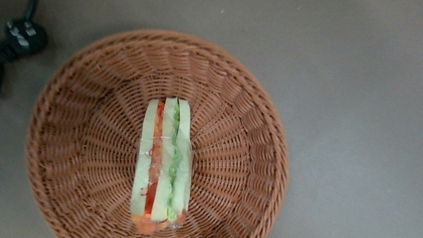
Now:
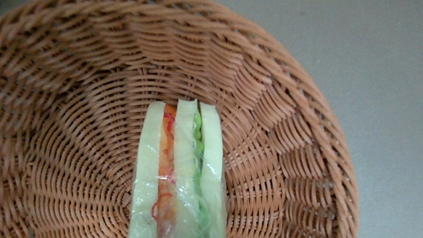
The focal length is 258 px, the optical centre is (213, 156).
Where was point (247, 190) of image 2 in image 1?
[224, 143]
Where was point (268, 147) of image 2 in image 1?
[233, 114]
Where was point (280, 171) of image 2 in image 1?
[243, 129]
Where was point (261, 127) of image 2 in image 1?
[227, 102]
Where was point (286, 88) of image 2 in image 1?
[234, 76]
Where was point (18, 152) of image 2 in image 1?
[76, 139]
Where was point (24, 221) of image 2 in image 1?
[82, 185]
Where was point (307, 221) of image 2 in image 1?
[261, 154]
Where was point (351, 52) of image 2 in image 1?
[275, 51]
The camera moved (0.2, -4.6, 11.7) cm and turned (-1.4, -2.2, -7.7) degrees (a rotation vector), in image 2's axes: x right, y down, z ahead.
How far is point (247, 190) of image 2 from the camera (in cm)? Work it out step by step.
In image 1: (224, 143)
Lens distortion: small
Corrected for the turn = (224, 143) rotated by (1.4, 2.2, 7.7) degrees = (236, 139)
Parallax in y = 139 - 190 = -51 px
Pixels from centre = 139 - 156 = -17 px
Depth = (focal length × move down - pixels from centre × move ahead) / parallax = (258 × (-4.6) - (-17) × 11.7) / (-51) = (-1186.8 - (-198.9)) / (-51) = -987.9 / (-51) = 19.4 cm
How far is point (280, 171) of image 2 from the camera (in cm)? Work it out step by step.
In image 1: (243, 129)
Lens distortion: small
Corrected for the turn = (243, 129) rotated by (1.4, 2.2, 7.7) degrees = (257, 127)
Parallax in y = 127 - 171 = -44 px
Pixels from centre = 127 - 156 = -29 px
Depth = (focal length × move down - pixels from centre × move ahead) / parallax = (258 × (-4.6) - (-29) × 11.7) / (-44) = (-1186.8 - (-339.3)) / (-44) = -847.5 / (-44) = 19.3 cm
